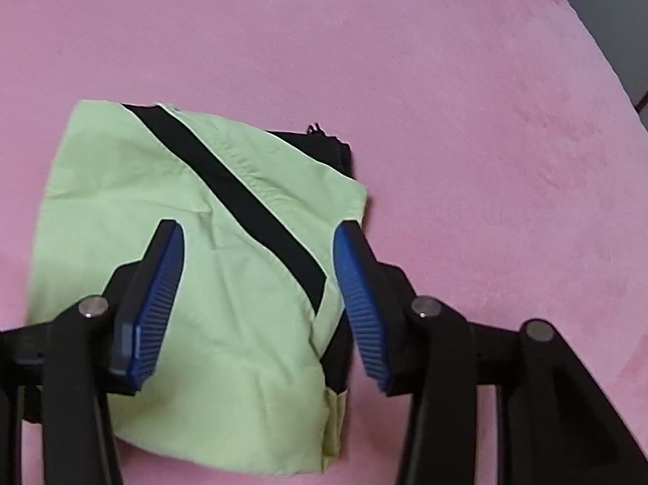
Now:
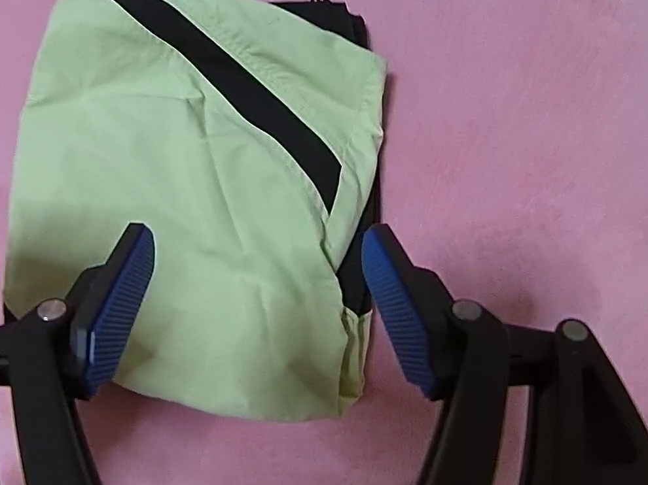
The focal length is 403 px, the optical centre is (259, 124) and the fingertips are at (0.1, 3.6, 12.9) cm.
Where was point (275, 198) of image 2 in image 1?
[272, 303]
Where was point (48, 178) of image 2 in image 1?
[65, 265]
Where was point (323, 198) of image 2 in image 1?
[311, 302]
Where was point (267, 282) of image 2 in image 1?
[264, 368]
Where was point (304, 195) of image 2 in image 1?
[296, 301]
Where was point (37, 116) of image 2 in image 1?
[57, 207]
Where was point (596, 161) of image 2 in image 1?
[543, 264]
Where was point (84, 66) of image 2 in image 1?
[103, 170]
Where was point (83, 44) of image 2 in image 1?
[103, 149]
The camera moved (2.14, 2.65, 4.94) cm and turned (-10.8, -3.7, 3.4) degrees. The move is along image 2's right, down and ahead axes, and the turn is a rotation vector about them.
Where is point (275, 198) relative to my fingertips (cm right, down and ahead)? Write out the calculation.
In image 1: (272, 303)
Lens distortion: too large to triangulate
Depth by eye ~ 23.3 cm
Right of the camera = (x - centre x) * depth / focal length = (275 - 259) * 23.3 / 403 = 0.9 cm
Down from the camera = (y - centre y) * depth / focal length = (198 - 124) * 23.3 / 403 = 4.3 cm
From the fingertips = (right, down, depth) - fingertips = (0.9, 4.3, 23.3) - (0.1, 3.6, 12.9) = (0.8, 0.7, 10.4) cm
If I closed now, would that point be between the fingertips? no
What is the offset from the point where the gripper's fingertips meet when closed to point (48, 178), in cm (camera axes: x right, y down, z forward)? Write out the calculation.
In image 1: (65, 265)
Lens distortion: large, but it mostly cancels out here
Corrected for the turn = (65, 265) rotated by (10.8, 3.7, -3.4) degrees = (110, 191)
Disparity in x = 110 - 48 = 62 px
Pixels from centre = 110 - 259 = -149 px
Depth = (focal length * move right - pixels from centre * move ahead) / disparity = (403 * 2.14 - (-149) * 4.94) / 62 = (862.42 - (-736.06)) / 62 = 1598.48 / 62 = 25.8 cm
Right of the camera ~ -15.2 cm
Down from the camera ~ 3.9 cm
From the fingertips = (right, down, depth) - fingertips = (-15.2, 3.9, 25.8) - (0.1, 3.6, 12.9) = (-15.3, 0.3, 12.9) cm
If I closed now, would that point be between the fingertips? no
